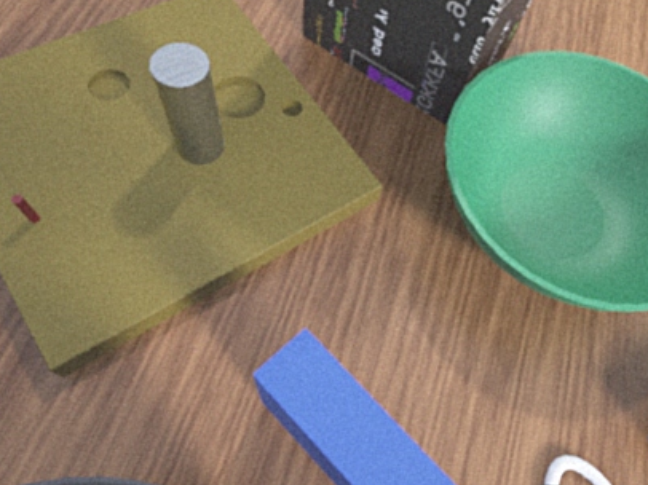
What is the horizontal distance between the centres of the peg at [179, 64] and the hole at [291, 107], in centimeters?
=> 5.3
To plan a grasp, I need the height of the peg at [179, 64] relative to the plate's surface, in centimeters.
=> 5.4
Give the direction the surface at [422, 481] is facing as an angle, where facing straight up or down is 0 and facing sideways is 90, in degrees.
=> 0
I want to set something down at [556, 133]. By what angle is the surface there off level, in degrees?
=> 40
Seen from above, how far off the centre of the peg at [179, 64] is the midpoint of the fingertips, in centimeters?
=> 17.8
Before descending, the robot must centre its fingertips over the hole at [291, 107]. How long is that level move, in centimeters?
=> 19.4
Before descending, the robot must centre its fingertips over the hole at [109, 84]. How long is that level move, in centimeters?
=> 23.2
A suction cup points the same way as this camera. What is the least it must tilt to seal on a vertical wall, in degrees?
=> 64
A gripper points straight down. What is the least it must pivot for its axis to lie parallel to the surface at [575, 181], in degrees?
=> 89
